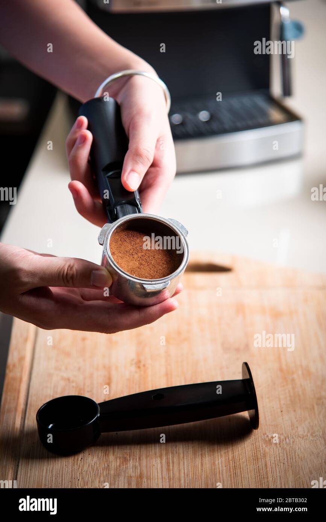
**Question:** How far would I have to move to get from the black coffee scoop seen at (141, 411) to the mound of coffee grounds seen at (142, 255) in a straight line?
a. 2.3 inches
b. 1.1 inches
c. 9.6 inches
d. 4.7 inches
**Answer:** d

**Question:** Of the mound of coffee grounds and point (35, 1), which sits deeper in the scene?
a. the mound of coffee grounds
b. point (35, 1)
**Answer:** b

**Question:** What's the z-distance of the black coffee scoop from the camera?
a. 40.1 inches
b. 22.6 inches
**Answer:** b

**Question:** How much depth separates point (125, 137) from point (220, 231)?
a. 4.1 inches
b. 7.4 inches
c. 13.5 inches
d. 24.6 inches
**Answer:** b

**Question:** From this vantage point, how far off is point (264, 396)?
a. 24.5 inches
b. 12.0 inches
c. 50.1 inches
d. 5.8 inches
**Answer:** a

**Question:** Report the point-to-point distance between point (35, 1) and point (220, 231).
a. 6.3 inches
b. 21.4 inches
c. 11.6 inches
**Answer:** c

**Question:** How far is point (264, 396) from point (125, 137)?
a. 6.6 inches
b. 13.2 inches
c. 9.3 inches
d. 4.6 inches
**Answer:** c

